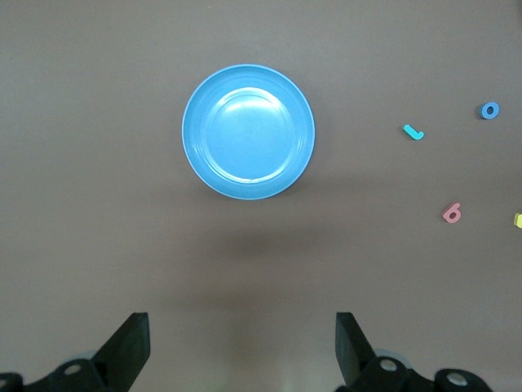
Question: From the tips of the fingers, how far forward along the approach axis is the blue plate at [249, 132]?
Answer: 333mm.

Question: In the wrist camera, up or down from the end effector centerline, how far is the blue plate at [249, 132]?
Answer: 136mm up.

